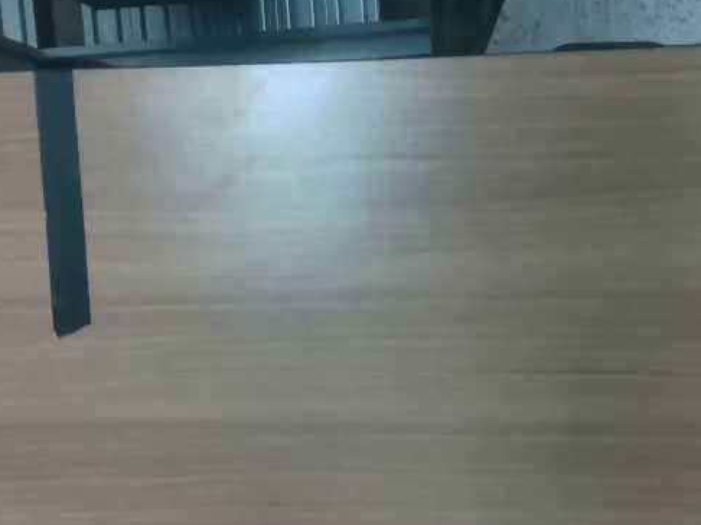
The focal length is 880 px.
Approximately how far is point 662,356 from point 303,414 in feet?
0.696

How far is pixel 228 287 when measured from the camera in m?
0.526

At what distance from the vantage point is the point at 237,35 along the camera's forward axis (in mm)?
1099

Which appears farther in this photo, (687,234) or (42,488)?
(42,488)

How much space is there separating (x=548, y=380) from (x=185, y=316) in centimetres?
21.9

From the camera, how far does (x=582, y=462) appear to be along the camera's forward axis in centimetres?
51.5

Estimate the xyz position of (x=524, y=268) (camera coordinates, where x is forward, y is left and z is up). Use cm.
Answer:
(50.9, -10.1, -0.4)

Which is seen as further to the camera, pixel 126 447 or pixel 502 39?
pixel 502 39

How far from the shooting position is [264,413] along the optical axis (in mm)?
530

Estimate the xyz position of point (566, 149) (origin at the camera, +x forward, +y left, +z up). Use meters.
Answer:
(0.501, -0.122, 0.064)

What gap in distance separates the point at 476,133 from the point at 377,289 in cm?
10.6

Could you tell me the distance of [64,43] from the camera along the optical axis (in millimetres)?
1135

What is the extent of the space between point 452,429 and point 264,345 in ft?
0.402

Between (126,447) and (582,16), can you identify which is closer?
(126,447)

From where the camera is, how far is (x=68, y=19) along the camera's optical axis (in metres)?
1.130

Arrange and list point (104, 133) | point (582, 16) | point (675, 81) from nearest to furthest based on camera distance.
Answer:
point (675, 81)
point (104, 133)
point (582, 16)

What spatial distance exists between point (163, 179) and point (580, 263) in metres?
0.248

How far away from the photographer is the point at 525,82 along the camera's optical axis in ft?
1.641

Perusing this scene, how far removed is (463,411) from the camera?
0.519 metres

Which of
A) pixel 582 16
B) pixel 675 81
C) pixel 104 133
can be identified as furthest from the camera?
pixel 582 16

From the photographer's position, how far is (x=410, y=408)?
522mm

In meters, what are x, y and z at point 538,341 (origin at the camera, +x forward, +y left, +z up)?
(0.511, -0.110, -0.046)

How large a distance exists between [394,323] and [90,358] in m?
0.186
